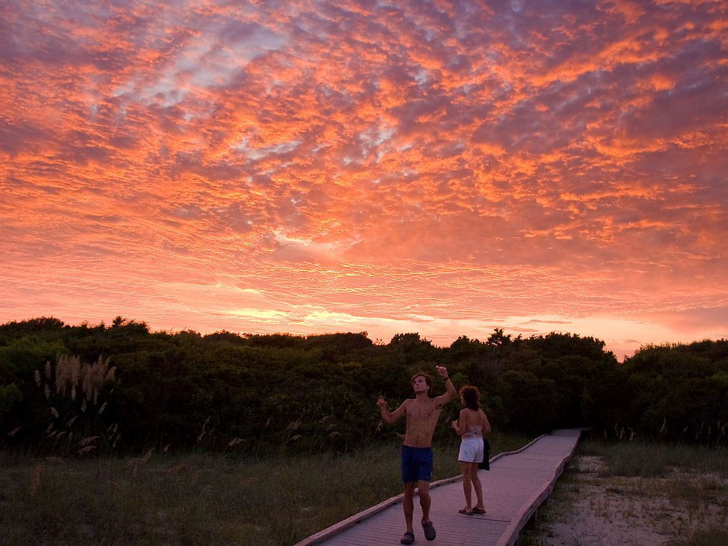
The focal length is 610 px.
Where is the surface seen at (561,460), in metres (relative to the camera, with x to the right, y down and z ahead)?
(4.54, 4.34, 14.37)

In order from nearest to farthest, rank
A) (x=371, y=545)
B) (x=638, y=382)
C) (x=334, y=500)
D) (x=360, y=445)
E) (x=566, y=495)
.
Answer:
(x=371, y=545)
(x=334, y=500)
(x=566, y=495)
(x=360, y=445)
(x=638, y=382)

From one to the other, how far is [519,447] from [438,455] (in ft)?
14.7

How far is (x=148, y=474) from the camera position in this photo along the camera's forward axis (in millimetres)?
10405

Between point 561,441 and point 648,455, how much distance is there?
3.01 meters

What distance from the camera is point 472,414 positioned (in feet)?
29.3

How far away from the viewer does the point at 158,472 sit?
1084cm

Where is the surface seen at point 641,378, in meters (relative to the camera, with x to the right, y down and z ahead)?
(10.42, 4.01, 23.75)

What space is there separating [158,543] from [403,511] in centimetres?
328

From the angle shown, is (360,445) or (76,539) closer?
(76,539)

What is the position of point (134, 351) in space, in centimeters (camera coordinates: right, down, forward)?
(-632, 219, 1643)

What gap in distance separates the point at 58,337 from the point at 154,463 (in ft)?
27.0

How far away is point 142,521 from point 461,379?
1492 cm

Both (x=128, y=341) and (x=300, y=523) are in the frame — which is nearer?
(x=300, y=523)

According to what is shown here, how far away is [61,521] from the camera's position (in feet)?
24.0

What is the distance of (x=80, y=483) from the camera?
8.70 metres

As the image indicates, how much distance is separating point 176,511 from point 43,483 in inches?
84.0

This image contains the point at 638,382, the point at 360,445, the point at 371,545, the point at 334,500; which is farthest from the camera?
the point at 638,382

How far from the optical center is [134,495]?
341 inches

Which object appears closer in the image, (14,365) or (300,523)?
(300,523)

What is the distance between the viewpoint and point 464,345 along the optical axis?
2718 cm

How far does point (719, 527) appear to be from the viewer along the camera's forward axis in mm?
9569

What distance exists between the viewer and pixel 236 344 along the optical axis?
24.8 metres
